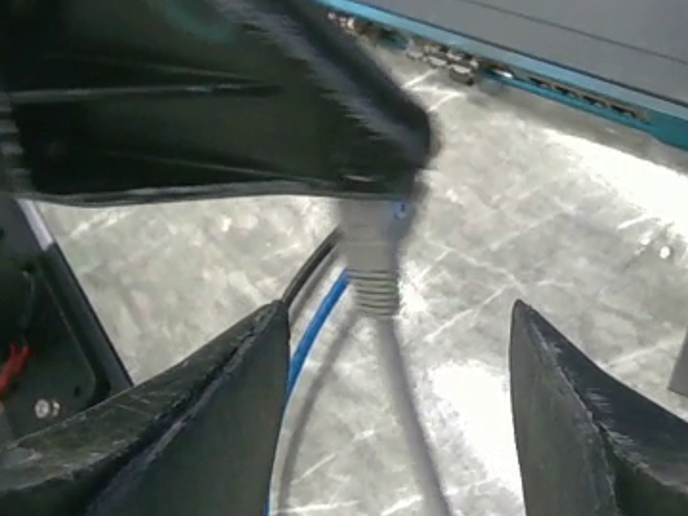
what is distance between the surface at (406, 182) and the surface at (75, 109)
Use mm.
69
Does the surface at (161, 130) sit beyond the 200 millimetres mark from the camera? Yes or no?
no
Compute the depth of the surface at (513, 92) in camera coordinates. Use mm.
357
depth check: the surface at (662, 102) beyond the surface at (406, 182)? Yes or no?
yes
Straight-line distance, the surface at (662, 102) to the surface at (161, 130) in mm?
199
